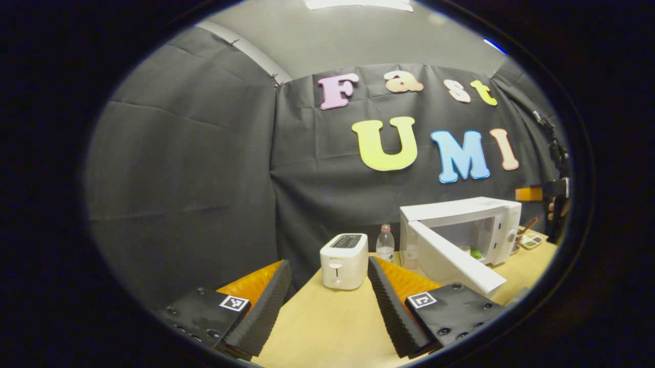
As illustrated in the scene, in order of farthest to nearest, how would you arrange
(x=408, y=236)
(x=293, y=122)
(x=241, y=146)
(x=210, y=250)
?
(x=293, y=122), (x=241, y=146), (x=210, y=250), (x=408, y=236)

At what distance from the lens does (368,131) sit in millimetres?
821

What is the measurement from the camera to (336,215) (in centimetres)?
81.9

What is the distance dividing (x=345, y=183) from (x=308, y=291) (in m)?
0.582

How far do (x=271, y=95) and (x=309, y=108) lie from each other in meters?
0.327

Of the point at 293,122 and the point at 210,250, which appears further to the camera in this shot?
the point at 293,122

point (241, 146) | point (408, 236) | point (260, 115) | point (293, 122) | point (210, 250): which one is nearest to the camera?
point (408, 236)

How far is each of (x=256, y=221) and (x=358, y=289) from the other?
57.4 cm

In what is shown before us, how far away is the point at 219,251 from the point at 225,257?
4.2 centimetres

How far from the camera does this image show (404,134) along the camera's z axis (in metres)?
0.761

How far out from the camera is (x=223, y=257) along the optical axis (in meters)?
0.527

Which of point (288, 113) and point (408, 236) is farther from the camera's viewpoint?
point (288, 113)

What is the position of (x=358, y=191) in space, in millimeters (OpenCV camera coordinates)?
(154, 28, 799)

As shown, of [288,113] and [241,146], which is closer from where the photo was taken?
[241,146]

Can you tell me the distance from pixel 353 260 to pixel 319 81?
1.282 meters

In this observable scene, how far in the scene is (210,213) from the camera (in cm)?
52.1

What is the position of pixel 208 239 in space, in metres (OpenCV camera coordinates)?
(-0.469, 0.234, 0.486)

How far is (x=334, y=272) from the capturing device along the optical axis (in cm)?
44.9

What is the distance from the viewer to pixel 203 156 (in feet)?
1.700

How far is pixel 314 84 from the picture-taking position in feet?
3.230

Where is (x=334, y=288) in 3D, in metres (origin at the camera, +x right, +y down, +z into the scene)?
(0.024, 0.383, 0.449)

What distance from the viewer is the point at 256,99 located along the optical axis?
818mm

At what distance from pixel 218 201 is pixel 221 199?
0.066 ft
